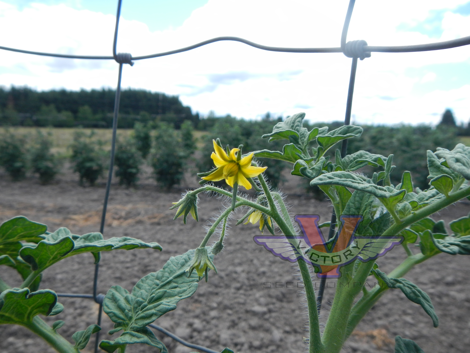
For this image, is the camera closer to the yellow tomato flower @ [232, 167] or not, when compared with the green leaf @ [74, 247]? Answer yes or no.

yes

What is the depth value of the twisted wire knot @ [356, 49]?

It's roughly 0.21 metres from the lens.

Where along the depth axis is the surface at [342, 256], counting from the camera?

Its depth is about 0.19 metres.

